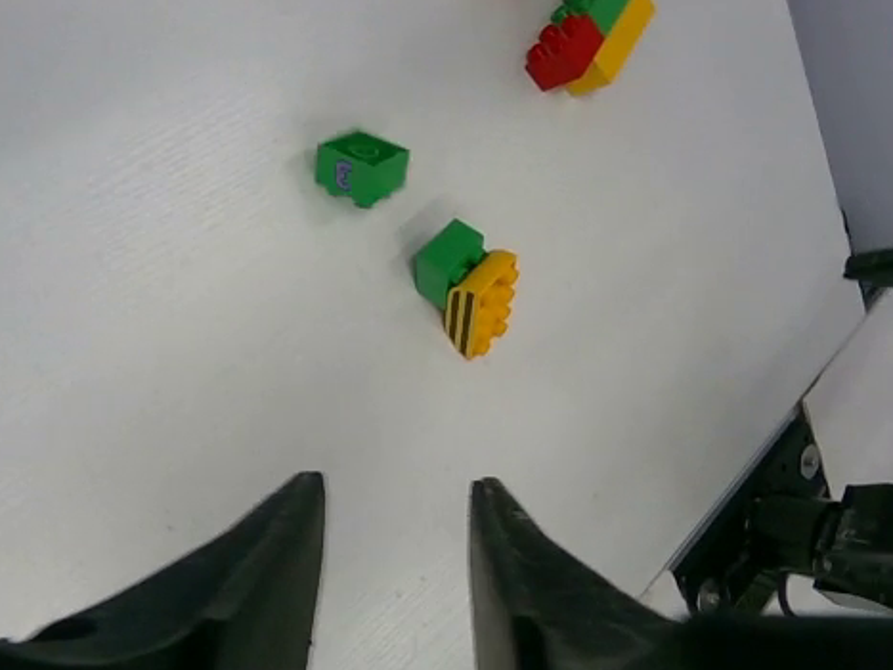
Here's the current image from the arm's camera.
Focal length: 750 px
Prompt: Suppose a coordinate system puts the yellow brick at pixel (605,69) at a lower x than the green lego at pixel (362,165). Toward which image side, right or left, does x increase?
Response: Left

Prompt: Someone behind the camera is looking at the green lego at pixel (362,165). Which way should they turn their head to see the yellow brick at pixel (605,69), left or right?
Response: Right

